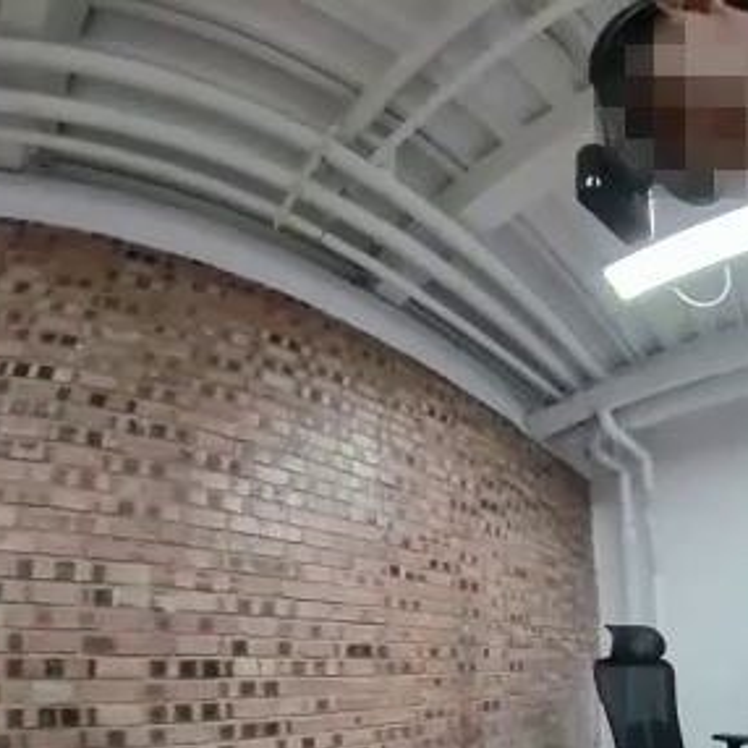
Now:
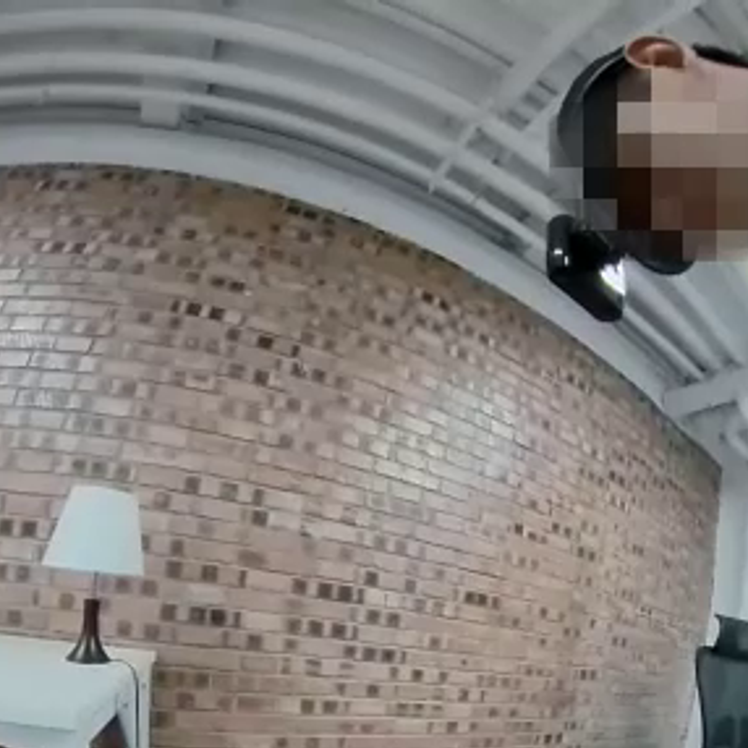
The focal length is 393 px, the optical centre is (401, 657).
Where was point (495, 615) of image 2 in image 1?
[383, 664]
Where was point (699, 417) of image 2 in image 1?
[563, 436]
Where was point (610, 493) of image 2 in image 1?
[484, 521]
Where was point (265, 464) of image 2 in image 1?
[104, 535]
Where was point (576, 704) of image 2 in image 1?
[484, 738]
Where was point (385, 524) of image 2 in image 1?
[247, 585]
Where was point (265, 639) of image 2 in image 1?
[128, 734]
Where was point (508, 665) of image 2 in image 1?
[406, 713]
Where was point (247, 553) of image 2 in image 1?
[93, 638]
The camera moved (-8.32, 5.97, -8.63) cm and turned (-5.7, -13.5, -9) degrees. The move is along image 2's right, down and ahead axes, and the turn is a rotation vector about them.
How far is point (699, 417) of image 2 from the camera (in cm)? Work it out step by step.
Same point in image 1: (563, 436)
Lens distortion: too large to triangulate
Depth by eye ≈ 174.2 cm
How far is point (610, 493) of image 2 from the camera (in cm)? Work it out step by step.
Same point in image 1: (484, 521)
Lens distortion: too large to triangulate
Depth by eye ≈ 161.8 cm
